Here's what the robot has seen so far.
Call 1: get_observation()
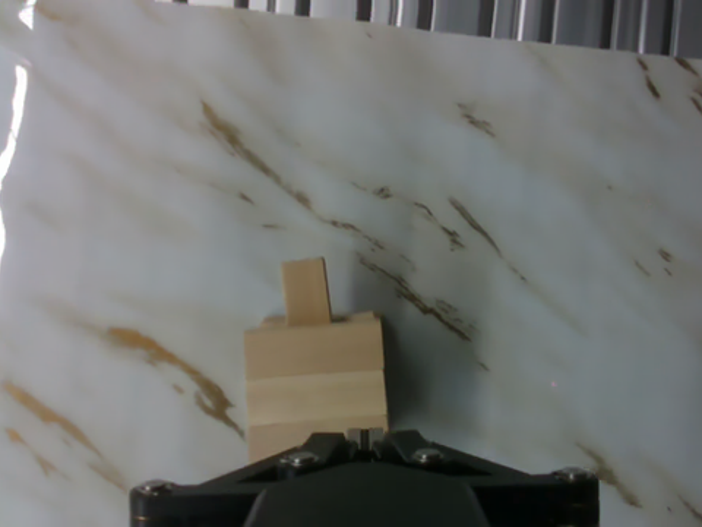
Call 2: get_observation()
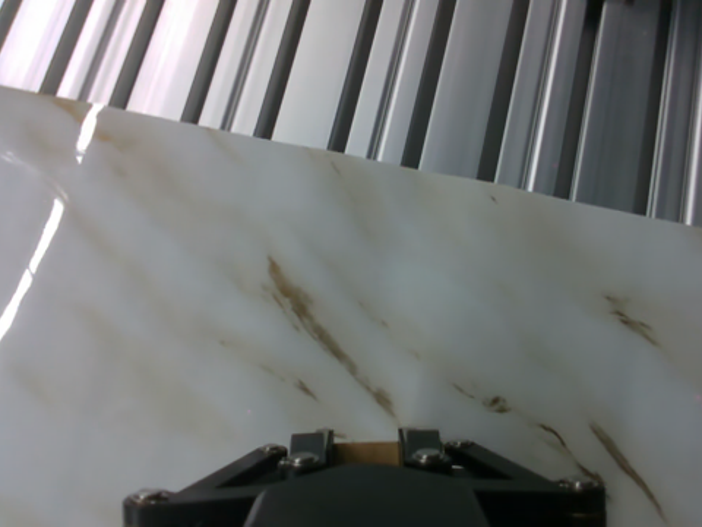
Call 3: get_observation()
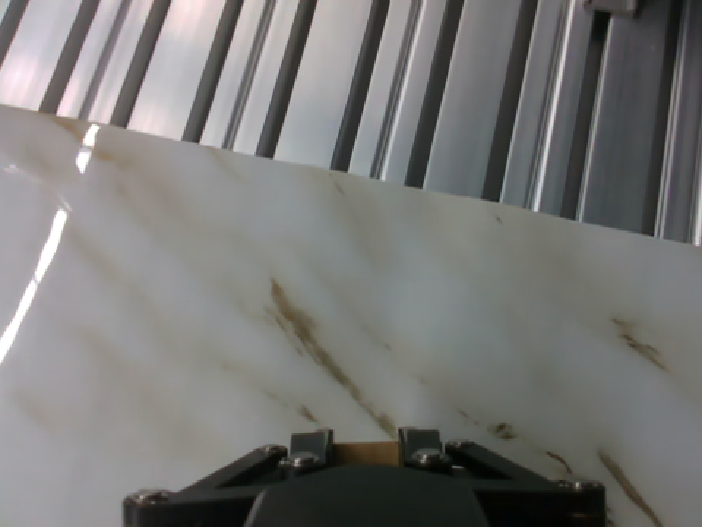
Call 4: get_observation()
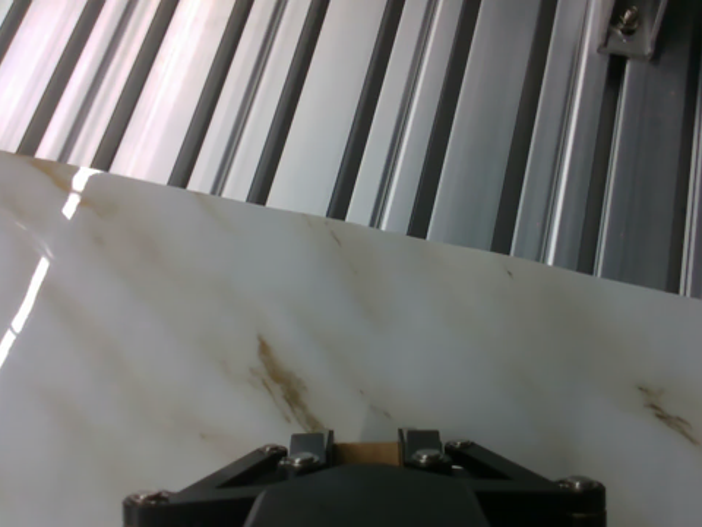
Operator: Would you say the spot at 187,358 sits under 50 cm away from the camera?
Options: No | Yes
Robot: Yes
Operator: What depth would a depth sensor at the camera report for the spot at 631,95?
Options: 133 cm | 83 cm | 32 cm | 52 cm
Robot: 32 cm
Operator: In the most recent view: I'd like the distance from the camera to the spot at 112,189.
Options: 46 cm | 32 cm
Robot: 32 cm
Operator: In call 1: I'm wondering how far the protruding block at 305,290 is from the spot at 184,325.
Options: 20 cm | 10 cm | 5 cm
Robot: 10 cm
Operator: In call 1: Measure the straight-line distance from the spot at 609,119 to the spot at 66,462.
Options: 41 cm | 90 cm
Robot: 41 cm
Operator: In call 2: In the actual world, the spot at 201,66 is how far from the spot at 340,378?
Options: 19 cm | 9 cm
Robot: 19 cm
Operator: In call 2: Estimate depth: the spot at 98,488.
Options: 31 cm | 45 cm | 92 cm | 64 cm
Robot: 31 cm
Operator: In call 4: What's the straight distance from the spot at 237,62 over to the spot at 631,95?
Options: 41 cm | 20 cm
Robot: 20 cm
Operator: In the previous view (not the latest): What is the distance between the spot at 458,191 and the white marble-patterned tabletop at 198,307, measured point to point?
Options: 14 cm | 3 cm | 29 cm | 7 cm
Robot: 14 cm
